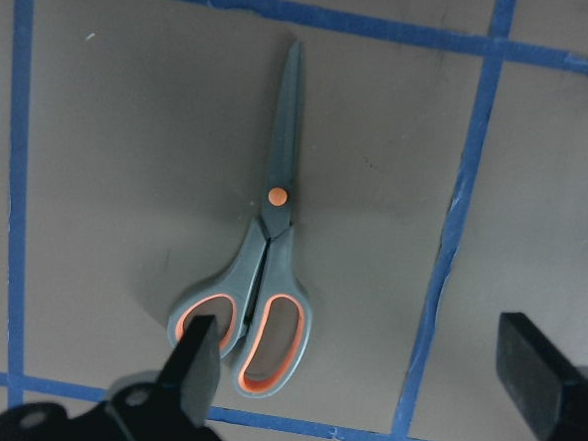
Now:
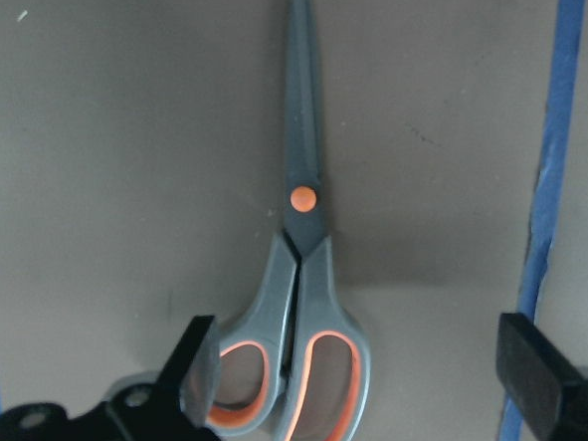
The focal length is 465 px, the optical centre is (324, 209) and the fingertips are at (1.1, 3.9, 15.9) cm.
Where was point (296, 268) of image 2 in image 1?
[266, 246]
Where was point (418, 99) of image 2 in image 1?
[370, 137]
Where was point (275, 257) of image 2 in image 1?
[251, 235]
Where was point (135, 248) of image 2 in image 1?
[147, 215]
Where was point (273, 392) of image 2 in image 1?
[236, 334]
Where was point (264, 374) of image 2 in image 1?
[231, 320]
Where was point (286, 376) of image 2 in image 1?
[247, 324]
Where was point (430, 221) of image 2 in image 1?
[369, 224]
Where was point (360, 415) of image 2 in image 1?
[299, 360]
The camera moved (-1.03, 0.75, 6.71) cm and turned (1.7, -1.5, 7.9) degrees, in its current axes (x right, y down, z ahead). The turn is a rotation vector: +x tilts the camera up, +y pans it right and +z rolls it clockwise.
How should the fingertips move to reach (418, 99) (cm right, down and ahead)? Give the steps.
Match in image 1: (370, 137)
Lens distortion: small
Corrected for the turn = (370, 137) rotated by (-1.7, 1.5, -7.9) degrees = (373, 144)
Disparity in x = 373 − 418 = -45 px
Pixels from centre = 373 − 324 = 49 px
Depth = (focal length × move right − pixels from centre × move ahead) / disparity = (465 × (-1.03) − 49 × 6.71) / (-45) = (-478.95 − 328.79) / (-45) = -807.74 / (-45) = 17.9 cm
Right of the camera = (x − centre x) × depth / focal length = (418 − 324) × 17.9 / 465 = 3.6 cm
Down from the camera = (y − centre y) × depth / focal length = (99 − 209) × 17.9 / 465 = -4.2 cm
From the fingertips = (right, down, depth) − fingertips = (3.6, -4.2, 17.9) − (1.1, 3.9, 15.9) = (2.5, -8.1, 2.0) cm
Would the fingertips close on that exact spot? no
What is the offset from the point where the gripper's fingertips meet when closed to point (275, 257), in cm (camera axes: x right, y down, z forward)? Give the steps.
Match in image 1: (251, 235)
Lens distortion: small
Corrected for the turn = (251, 235) rotated by (-1.7, 1.5, -7.9) degrees = (268, 258)
Disparity in x = 268 − 275 = -7 px, too small to triangulate
Depth ≈ 18.6 cm
Right of the camera = (x − centre x) × depth / focal length = (275 − 324) × 18.6 / 465 = -2.0 cm
Down from the camera = (y − centre y) × depth / focal length = (257 − 209) × 18.6 / 465 = 1.9 cm
From the fingertips = (right, down, depth) − fingertips = (-2.0, 1.9, 18.6) − (1.1, 3.9, 15.9) = (-3.1, -2.0, 2.7) cm
Would the fingertips close on that exact spot? no
